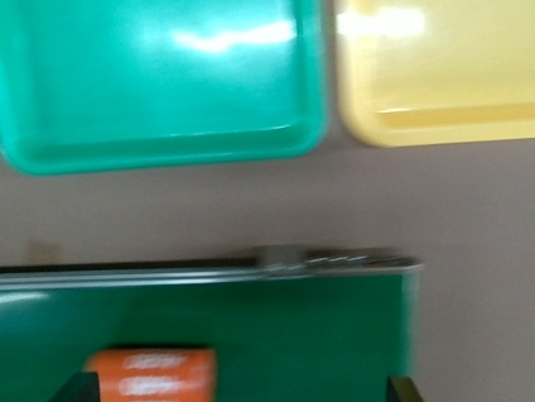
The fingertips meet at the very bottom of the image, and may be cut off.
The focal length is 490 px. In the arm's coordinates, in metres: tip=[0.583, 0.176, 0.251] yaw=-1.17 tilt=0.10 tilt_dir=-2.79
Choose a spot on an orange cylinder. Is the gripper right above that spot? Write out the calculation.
Orange cylinder: pixel (143, 379)
Spot straight below the gripper: (265, 218)
Offset right in the picture ≈ -0.085 m
Offset up in the picture ≈ -0.094 m
Picture right, in the arm's axes = (cos(yaw), sin(yaw)) = (cos(-1.17), sin(-1.17)) = (0.390, -0.921)
Picture up, in the arm's axes = (-sin(yaw), cos(yaw)) = (0.921, 0.390)
Move = offset right * picture right + offset up * picture up = -0.085 * (0.390, -0.921) + (-0.094) * (0.921, 0.390) = (-0.120, 0.042) m
New position = tip + move = (0.583, 0.176) + (-0.120, 0.042) = (0.463, 0.218) m
Distance to move = sqrt((-0.120)^2 + 0.042^2) = 0.127 m
Lined up (within 0.02 m)? 0.127 >= 0.02, so no
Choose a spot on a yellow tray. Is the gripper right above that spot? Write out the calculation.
Yellow tray: pixel (499, 22)
Spot straight below the gripper: (265, 218)
Offset right in the picture ≈ 0.183 m
Offset up in the picture ≈ 0.154 m
Picture right, in the arm's axes = (cos(yaw), sin(yaw)) = (cos(-1.17), sin(-1.17)) = (0.390, -0.921)
Picture up, in the arm's axes = (-sin(yaw), cos(yaw)) = (0.921, 0.390)
Move = offset right * picture right + offset up * picture up = 0.183 * (0.390, -0.921) + 0.154 * (0.921, 0.390) = (0.213, -0.108) m
New position = tip + move = (0.583, 0.176) + (0.213, -0.108) = (0.796, 0.068) m
Distance to move = sqrt(0.213^2 + (-0.108)^2) = 0.239 m
Lined up (within 0.02 m)? 0.239 >= 0.02, so no
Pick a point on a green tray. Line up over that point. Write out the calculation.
Green tray: pixel (148, 37)
Spot straight below the gripper: (265, 218)
Offset right in the picture ≈ -0.088 m
Offset up in the picture ≈ 0.145 m
Picture right, in the arm's axes = (cos(yaw), sin(yaw)) = (cos(-1.17), sin(-1.17)) = (0.390, -0.921)
Picture up, in the arm's axes = (-sin(yaw), cos(yaw)) = (0.921, 0.390)
Move = offset right * picture right + offset up * picture up = -0.088 * (0.390, -0.921) + 0.145 * (0.921, 0.390) = (0.099, 0.138) m
New position = tip + move = (0.583, 0.176) + (0.099, 0.138) = (0.682, 0.314) m
Distance to move = sqrt(0.099^2 + 0.138^2) = 0.170 m
Lined up before moving (within 0.02 m)? 0.170 >= 0.02, so no
